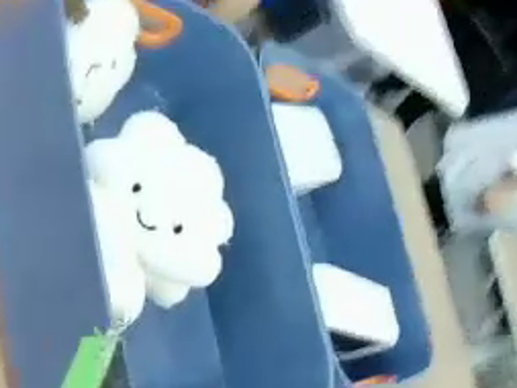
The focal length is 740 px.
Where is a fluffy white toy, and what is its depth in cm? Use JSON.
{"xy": [168, 184], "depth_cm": 42.5}
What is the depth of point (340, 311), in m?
0.561
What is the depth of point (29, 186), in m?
0.358
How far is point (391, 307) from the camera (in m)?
0.623
